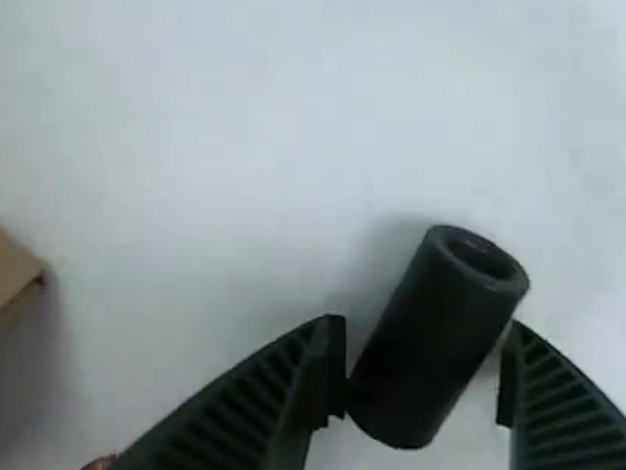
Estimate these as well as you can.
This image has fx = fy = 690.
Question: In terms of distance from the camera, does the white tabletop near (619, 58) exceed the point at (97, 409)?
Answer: no

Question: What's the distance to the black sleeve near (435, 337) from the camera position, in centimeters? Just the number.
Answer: 11.1

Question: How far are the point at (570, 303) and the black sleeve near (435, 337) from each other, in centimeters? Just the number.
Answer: 2.6

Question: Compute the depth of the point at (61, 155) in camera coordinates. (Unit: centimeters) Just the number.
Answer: 11.8

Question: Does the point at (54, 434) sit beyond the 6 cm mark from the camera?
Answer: yes

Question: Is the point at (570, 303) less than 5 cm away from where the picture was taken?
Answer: no

